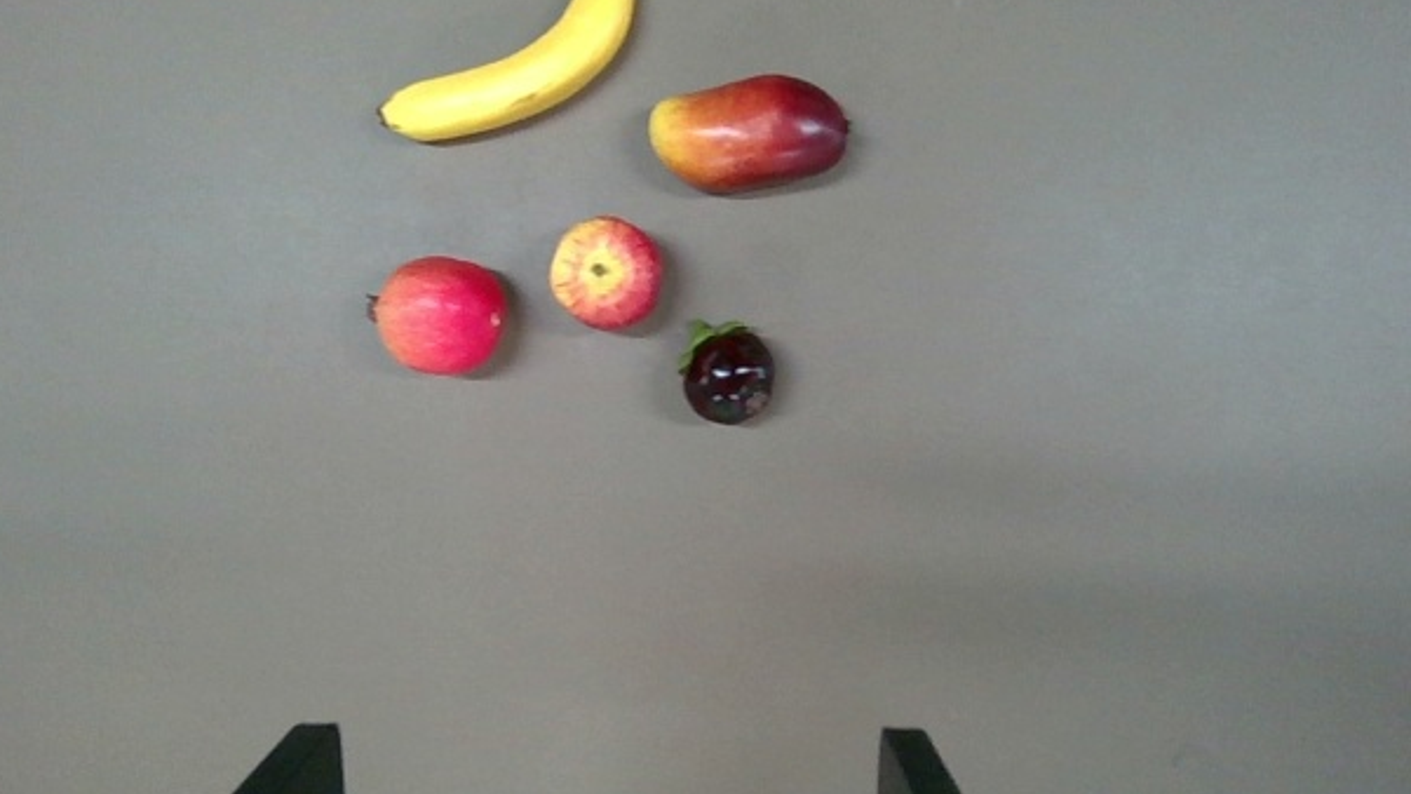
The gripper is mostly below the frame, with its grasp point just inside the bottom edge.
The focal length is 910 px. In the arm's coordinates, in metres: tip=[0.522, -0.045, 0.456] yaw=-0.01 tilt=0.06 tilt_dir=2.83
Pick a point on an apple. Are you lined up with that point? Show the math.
Apple: pixel (604, 268)
Spot straight below the gripper: (693, 473)
Offset right in the picture ≈ -0.048 m
Offset up in the picture ≈ 0.133 m
Picture right, in the arm's axes = (cos(yaw), sin(yaw)) = (cos(-0.01), sin(-0.01)) = (1.000, -0.010)
Picture up, in the arm's axes = (-sin(yaw), cos(yaw)) = (0.010, 1.000)
Move = offset right × picture right + offset up × picture up = -0.048 × (1.000, -0.010) + 0.133 × (0.010, 1.000) = (-0.047, 0.133) m
New position = tip + move = (0.522, -0.045) + (-0.047, 0.133) = (0.475, 0.088) m
Length of the move = √((-0.047)² + 0.133²) = 0.141 m
Lined up (within 0.02 m)? 0.141 ≥ 0.02, so no
